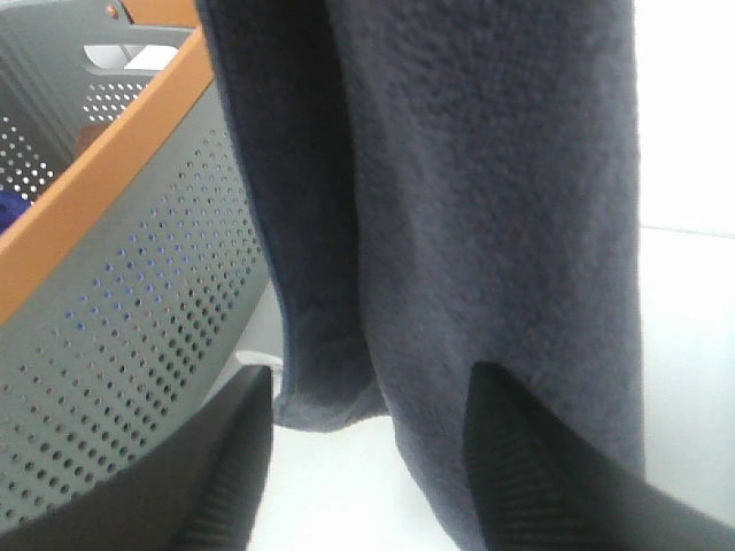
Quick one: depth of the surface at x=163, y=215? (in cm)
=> ~32.2 centimeters.
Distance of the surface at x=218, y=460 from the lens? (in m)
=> ~0.082 meters.
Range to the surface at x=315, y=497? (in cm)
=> ~34.5 centimeters.
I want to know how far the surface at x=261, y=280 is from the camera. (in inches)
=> ~17.9 inches.
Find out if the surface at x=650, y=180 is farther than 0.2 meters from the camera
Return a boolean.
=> True
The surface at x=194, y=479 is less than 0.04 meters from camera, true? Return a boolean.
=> False
